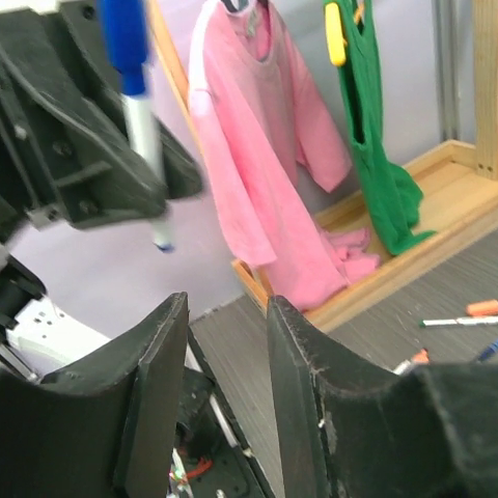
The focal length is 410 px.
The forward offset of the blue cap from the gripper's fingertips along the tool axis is 5.2 cm.
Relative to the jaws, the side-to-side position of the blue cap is 3.3 cm left.
